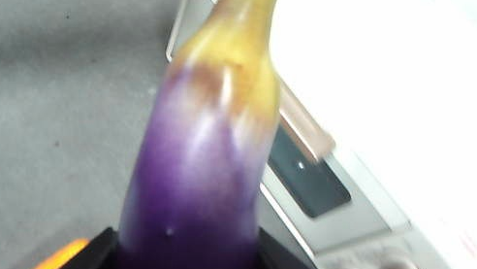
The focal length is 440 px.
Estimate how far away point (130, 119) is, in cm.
53.5
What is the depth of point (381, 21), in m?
0.397
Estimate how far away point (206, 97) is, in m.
0.087
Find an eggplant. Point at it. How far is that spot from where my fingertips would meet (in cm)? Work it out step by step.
Where the fingertips would meet: pixel (182, 239), depth ≈ 12.3 cm
Eggplant: pixel (187, 233), depth ≈ 8.4 cm
Forward = object depth - fingertip depth = 8.4 - 12.3 = -3.9 cm
Right of the fingertips ≈ 0.1 cm
Down from the fingertips ≈ -1.1 cm
Distance = √(forward² + right² + down²) = √((-3.9)² + 0.1² + (-1.1)²) = 4.1 cm
